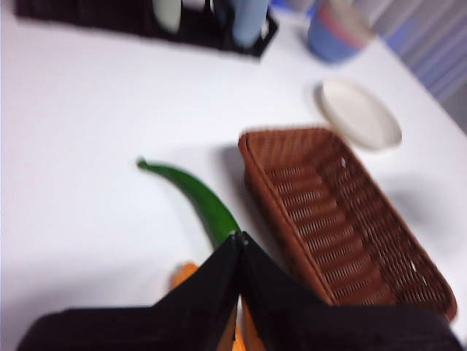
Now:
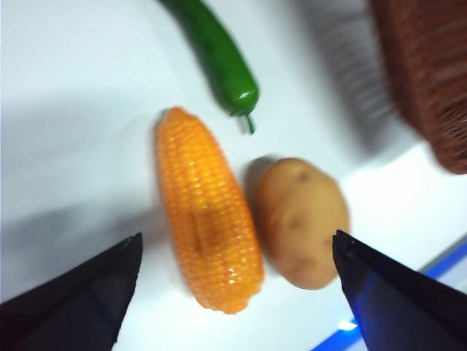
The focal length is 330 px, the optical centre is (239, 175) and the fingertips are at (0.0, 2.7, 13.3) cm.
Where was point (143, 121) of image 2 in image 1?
[162, 273]
